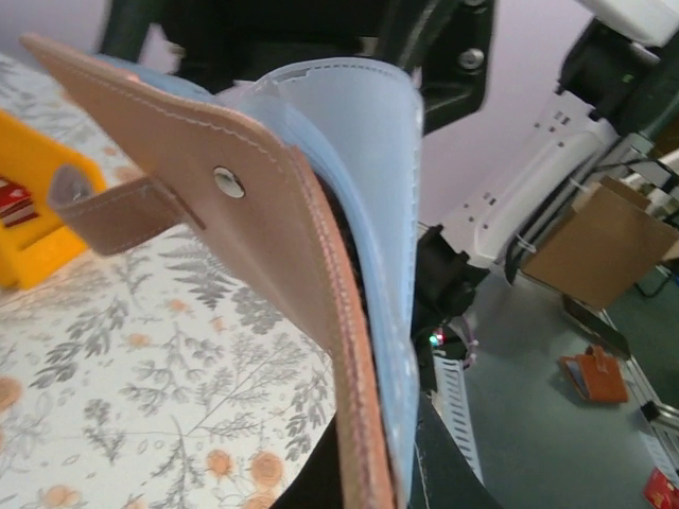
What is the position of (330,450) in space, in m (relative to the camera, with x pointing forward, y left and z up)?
(0.068, 0.001, -0.029)

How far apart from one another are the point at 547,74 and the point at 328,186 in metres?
0.754

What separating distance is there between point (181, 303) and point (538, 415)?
47.3 centimetres

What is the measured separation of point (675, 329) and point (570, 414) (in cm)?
368.7

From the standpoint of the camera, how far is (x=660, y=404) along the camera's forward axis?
72.3 cm

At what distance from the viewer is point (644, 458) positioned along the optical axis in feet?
2.052

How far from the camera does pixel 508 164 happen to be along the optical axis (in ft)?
1.540

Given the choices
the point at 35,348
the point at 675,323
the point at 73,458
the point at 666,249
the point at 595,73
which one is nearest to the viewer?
the point at 73,458

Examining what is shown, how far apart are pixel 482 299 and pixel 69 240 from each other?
0.590 metres

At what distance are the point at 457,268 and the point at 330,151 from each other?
0.426 m

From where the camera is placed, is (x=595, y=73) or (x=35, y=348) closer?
(x=35, y=348)

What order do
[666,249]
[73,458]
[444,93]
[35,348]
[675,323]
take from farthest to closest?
[675,323]
[666,249]
[35,348]
[73,458]
[444,93]

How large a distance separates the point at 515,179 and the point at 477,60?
0.335m

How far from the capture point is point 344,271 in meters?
0.075

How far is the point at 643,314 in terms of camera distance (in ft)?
11.046

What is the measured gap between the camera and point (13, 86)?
62.0 centimetres

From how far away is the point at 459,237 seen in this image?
491 mm

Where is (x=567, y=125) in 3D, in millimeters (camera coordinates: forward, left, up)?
(426, -221, 125)

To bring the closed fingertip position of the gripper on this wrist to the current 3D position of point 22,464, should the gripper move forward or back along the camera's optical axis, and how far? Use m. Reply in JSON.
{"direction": "forward", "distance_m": 0.225}

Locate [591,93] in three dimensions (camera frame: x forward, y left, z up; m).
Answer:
(0.415, -0.240, 0.153)

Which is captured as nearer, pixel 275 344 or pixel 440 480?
pixel 440 480

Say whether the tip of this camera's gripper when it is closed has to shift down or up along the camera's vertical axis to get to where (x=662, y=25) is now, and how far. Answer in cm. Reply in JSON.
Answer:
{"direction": "up", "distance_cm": 21.7}

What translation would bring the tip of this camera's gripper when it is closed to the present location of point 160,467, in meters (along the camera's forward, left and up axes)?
(0.259, 0.143, -0.125)

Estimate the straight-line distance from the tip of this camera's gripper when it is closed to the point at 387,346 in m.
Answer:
0.031

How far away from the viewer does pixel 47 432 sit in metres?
0.339

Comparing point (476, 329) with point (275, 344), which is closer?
point (275, 344)

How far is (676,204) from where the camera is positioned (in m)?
0.784
